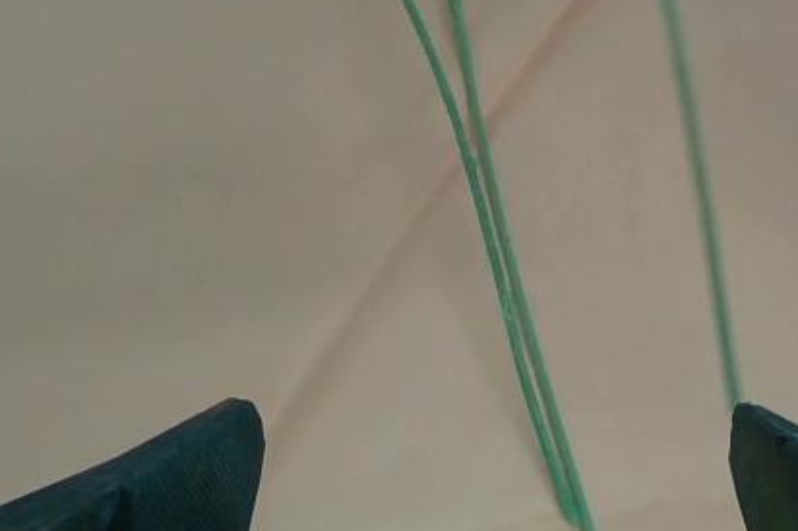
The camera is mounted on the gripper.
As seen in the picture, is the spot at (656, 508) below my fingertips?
yes
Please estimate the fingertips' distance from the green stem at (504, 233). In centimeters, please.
26.2 cm
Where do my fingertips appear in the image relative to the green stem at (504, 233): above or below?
below
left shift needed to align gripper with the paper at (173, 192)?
yes
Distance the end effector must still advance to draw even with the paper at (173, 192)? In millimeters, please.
190 mm
